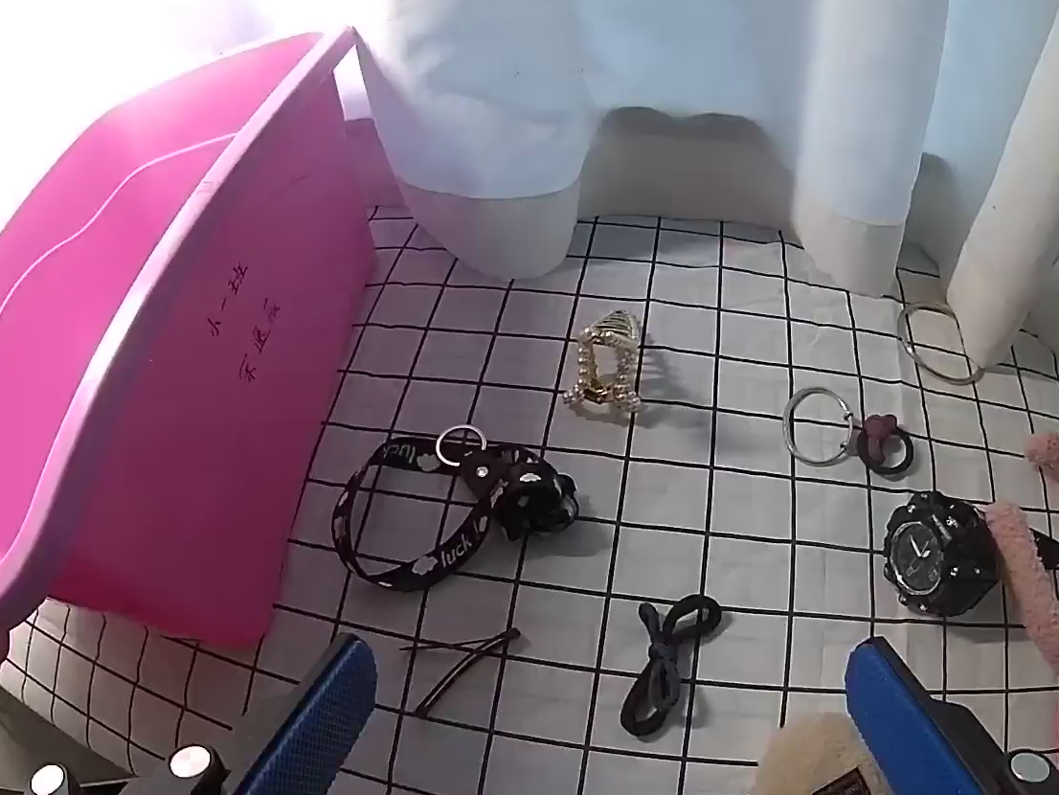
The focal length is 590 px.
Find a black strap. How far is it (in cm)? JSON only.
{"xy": [657, 688], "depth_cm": 26.2}
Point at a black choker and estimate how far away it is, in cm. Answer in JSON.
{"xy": [524, 497], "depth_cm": 29.0}
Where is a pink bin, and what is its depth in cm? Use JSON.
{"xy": [199, 407], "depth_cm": 20.0}
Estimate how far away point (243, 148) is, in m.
0.179
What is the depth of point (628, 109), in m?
0.347
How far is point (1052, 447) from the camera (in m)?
0.302
